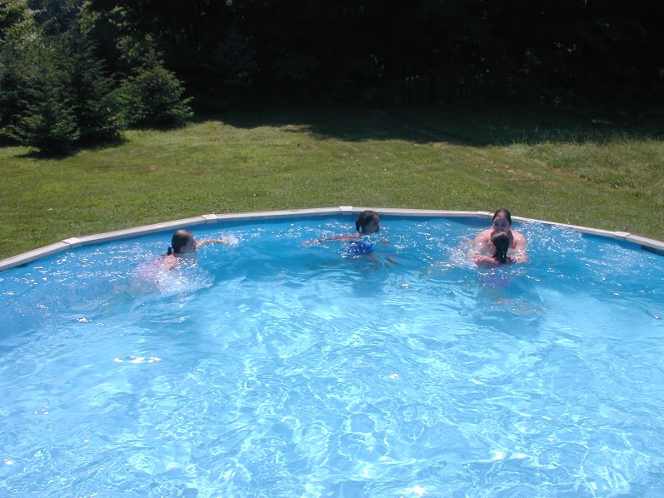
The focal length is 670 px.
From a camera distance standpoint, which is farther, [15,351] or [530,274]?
[530,274]

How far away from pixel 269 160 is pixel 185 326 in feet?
22.9

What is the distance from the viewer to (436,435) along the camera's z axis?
600 centimetres

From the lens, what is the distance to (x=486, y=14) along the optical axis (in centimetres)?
2187

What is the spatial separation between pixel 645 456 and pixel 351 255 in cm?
469

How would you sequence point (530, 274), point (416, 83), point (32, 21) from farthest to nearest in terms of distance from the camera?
point (32, 21), point (416, 83), point (530, 274)

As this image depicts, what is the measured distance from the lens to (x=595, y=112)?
18.7 meters

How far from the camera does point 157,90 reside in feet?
56.6

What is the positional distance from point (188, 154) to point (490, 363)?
9.46 m

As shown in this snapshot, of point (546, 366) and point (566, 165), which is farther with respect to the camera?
point (566, 165)

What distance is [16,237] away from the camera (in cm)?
933

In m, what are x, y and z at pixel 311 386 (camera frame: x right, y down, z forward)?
(-0.21, 1.38, 6.68)

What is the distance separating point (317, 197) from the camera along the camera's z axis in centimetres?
1156

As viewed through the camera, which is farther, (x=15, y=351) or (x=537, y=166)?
(x=537, y=166)

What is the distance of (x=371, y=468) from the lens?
559cm

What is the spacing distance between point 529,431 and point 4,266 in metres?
6.48

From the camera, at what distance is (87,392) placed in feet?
21.4

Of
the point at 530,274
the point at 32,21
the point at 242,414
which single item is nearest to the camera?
the point at 242,414

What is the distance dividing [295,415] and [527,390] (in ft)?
7.71

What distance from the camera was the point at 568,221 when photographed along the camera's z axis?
10498 mm

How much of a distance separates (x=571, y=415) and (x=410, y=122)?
12.7 meters

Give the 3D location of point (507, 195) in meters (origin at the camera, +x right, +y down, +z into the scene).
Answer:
(3.13, -0.96, 11.88)

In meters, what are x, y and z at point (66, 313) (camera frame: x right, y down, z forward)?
(-3.11, 0.76, 7.82)
